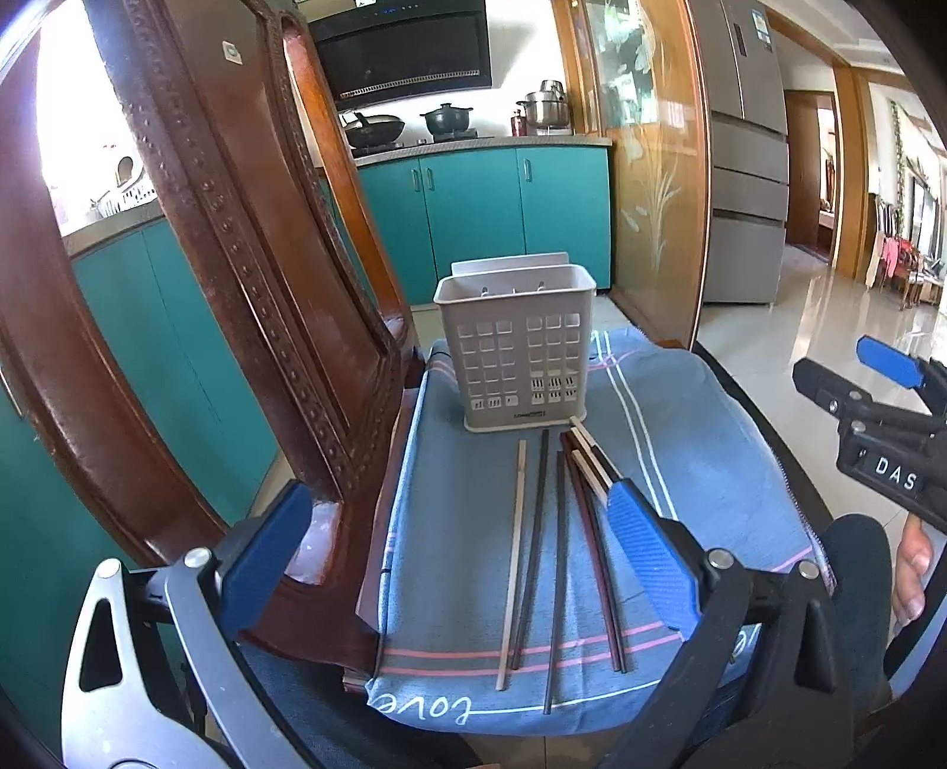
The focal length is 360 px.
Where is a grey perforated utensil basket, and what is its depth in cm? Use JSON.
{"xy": [515, 349], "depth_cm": 33.3}
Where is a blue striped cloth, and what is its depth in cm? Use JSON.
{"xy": [698, 473], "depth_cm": 28.8}
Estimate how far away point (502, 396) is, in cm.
36.4
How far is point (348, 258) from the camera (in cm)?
30.9
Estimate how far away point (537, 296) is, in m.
0.298
